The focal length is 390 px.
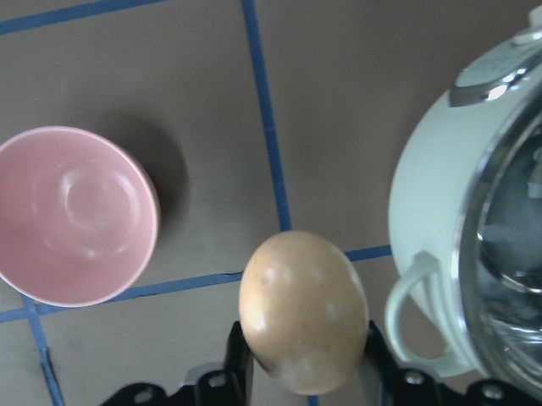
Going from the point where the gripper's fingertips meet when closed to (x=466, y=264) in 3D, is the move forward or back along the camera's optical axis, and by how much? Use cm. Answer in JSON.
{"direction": "forward", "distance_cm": 5.2}

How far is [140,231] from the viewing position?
1.076ft

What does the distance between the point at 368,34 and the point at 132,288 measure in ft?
0.96

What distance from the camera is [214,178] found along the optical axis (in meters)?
0.33

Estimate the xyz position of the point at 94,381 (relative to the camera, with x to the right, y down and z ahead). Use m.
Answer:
(-0.169, 0.168, 0.365)

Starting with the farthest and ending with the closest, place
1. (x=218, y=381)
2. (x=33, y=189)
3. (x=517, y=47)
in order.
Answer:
(x=33, y=189) → (x=517, y=47) → (x=218, y=381)

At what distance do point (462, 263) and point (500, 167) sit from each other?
0.179 ft

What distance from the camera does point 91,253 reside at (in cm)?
32.9

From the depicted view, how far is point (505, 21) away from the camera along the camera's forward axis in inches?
12.03

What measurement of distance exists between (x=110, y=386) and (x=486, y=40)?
1.456 feet

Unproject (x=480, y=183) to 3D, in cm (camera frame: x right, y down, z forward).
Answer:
(10.9, -1.0, 20.7)

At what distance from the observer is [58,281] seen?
303mm

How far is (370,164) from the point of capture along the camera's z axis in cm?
32.7

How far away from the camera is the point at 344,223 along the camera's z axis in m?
0.34

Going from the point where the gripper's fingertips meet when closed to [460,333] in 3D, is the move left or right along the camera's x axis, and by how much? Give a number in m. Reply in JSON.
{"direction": "right", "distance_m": 0.095}

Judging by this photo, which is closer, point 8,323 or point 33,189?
point 33,189

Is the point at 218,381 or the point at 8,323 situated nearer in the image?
the point at 218,381

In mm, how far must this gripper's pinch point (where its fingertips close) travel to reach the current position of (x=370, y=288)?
201

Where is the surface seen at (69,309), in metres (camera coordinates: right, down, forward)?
(-0.185, 0.096, 0.352)

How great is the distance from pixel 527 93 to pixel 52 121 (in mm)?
336

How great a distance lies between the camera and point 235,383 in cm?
11.3

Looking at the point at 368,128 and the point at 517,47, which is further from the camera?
the point at 368,128

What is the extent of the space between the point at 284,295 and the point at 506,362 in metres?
0.17

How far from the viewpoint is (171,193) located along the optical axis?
1.088 feet

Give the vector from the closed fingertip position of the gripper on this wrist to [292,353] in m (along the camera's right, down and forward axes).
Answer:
(-0.006, -0.009, -0.033)

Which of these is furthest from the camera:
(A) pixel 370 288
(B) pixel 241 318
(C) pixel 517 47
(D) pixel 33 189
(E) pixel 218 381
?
(A) pixel 370 288

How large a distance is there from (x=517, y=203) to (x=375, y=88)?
0.14 metres
